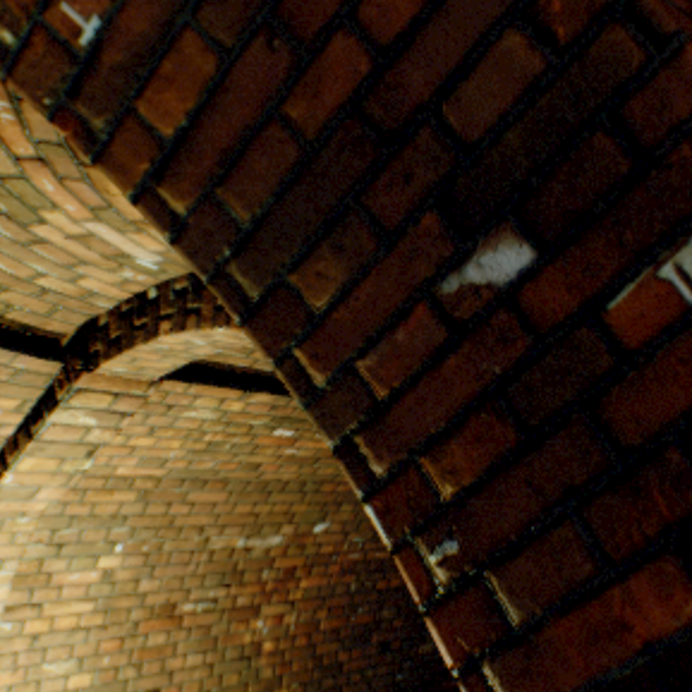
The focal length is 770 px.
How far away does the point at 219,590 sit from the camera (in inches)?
208

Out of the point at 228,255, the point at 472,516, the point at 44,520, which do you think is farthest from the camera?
the point at 44,520

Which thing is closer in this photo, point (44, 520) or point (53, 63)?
point (53, 63)

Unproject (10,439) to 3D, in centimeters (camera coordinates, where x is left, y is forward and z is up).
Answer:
(145, 361, -42)

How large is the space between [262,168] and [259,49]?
0.15m

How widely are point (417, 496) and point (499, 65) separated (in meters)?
0.56

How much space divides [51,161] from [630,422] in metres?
1.94

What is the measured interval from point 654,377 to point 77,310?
2767 mm

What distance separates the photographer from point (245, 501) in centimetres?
508

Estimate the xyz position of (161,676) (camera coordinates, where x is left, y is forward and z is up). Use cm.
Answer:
(116, 507, -215)

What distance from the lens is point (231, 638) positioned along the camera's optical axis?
17.8ft

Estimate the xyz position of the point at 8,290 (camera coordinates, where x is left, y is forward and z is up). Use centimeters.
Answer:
(121, 302, 19)

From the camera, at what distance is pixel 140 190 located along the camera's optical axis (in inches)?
47.2

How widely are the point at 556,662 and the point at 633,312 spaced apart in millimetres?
428

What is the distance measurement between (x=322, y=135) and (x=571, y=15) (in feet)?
1.16

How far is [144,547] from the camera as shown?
188 inches

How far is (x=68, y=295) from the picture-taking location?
3.10 m

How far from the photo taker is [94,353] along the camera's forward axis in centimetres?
326

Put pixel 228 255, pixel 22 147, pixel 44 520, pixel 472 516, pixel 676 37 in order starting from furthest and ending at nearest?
pixel 44 520 > pixel 22 147 > pixel 228 255 > pixel 472 516 > pixel 676 37

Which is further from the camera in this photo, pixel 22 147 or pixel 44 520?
pixel 44 520

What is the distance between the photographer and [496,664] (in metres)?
0.94

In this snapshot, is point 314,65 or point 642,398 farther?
point 314,65

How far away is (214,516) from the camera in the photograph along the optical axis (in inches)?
197
